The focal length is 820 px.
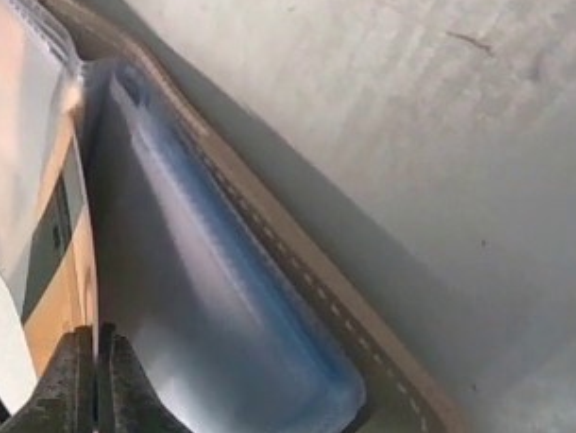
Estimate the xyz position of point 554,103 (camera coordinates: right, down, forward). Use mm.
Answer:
(28, -12, 97)

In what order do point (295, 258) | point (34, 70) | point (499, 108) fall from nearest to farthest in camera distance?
point (499, 108) < point (295, 258) < point (34, 70)

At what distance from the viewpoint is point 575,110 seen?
0.10 meters

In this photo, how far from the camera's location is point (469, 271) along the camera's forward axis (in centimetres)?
11.3

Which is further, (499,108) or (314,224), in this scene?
(314,224)

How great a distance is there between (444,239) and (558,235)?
0.050 ft

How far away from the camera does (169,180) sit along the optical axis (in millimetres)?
133

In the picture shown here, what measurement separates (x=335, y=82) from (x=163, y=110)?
3.3 centimetres

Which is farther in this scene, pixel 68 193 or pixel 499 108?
pixel 68 193

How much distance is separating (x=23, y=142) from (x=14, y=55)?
19mm

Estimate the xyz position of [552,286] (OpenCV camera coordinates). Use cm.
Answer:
(3.1, 0.9, 10.6)

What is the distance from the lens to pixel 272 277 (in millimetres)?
128

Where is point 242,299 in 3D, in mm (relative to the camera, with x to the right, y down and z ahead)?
(-7, 13, 129)

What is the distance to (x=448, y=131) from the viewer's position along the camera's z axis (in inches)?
4.21

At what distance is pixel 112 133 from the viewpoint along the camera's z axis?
0.460 ft

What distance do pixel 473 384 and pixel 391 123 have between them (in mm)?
39

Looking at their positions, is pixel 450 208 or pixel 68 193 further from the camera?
pixel 68 193

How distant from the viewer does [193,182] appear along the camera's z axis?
131 millimetres

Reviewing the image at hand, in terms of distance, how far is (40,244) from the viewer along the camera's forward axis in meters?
0.17

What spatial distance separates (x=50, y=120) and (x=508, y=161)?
8.4cm

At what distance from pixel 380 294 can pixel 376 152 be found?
23 millimetres

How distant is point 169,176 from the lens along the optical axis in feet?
0.43

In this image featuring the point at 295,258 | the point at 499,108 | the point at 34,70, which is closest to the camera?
the point at 499,108
